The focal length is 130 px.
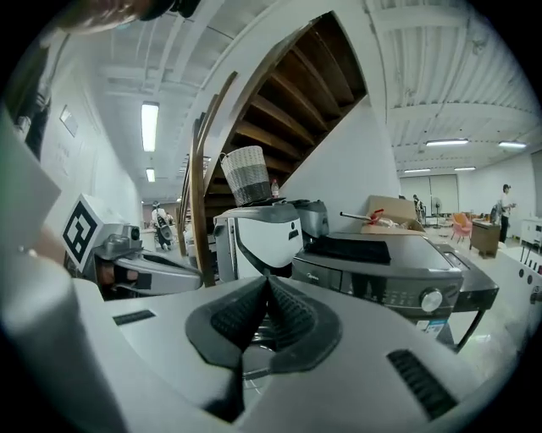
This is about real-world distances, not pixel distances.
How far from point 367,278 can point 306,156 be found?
1.868 meters

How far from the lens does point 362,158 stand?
1.394 metres

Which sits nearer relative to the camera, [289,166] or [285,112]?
[285,112]

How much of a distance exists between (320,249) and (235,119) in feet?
3.853

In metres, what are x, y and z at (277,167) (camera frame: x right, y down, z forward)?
(0.077, -0.661, 1.757)

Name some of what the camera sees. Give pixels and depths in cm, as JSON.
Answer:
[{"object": "washing machine", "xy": [381, 271], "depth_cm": 29.5}]

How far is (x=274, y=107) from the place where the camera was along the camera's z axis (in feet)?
3.452

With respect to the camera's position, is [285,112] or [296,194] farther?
[296,194]

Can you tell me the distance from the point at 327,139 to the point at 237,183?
1.506 m

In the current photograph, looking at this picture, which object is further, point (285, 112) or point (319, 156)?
point (319, 156)

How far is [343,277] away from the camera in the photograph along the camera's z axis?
352 mm

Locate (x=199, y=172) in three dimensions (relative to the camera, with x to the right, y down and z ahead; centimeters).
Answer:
(-90.8, -51.9, 143.8)

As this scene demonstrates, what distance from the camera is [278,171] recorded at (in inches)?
74.28

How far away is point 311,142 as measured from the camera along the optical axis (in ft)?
5.325

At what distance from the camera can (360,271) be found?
0.324 meters

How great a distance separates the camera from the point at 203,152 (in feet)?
4.723

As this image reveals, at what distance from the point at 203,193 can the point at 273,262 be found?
4.135 ft

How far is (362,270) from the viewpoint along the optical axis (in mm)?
327
